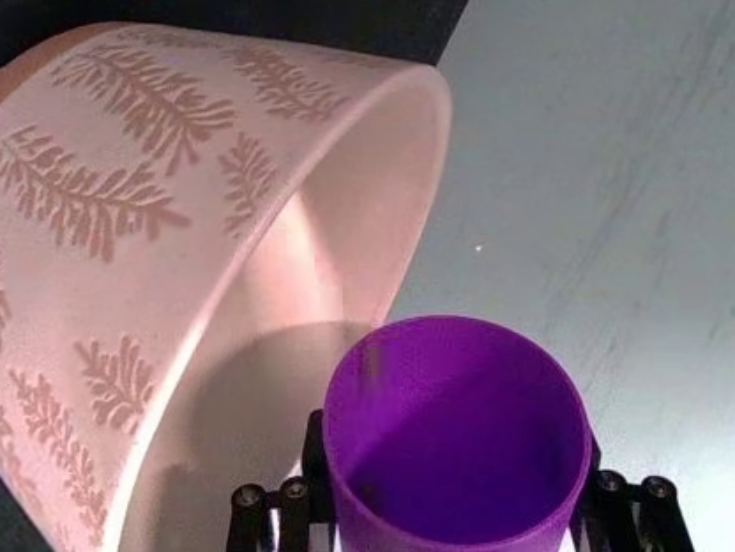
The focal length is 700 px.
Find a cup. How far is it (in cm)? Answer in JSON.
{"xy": [161, 222], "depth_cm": 10.9}
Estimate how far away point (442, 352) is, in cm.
15.9
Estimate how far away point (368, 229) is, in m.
0.220
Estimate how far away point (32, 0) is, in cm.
14.5
